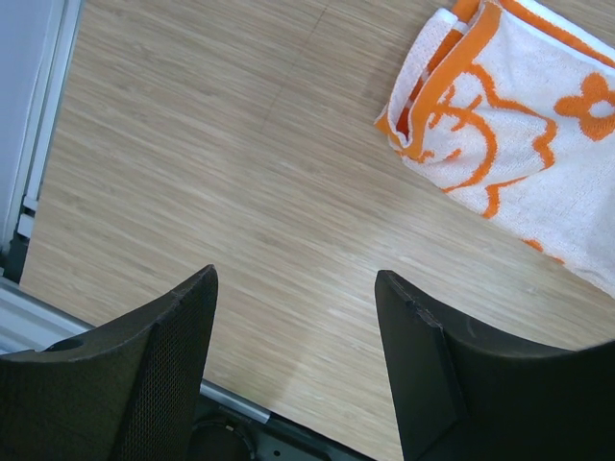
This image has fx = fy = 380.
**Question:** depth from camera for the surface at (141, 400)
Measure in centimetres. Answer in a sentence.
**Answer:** Along the camera's viewing axis, the surface at (141, 400) is 7.7 cm out.

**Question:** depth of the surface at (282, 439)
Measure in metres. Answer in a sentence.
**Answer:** Measured from the camera, the surface at (282, 439) is 0.352 m away.

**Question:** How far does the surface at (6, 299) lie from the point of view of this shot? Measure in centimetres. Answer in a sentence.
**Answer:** Measured from the camera, the surface at (6, 299) is 36.4 cm away.

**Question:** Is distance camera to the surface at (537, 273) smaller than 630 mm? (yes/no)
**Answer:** Yes

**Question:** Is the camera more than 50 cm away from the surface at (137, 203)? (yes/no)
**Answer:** No

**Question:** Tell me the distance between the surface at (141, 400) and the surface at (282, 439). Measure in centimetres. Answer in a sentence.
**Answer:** Measured point to point, the surface at (141, 400) and the surface at (282, 439) are 31.9 cm apart.

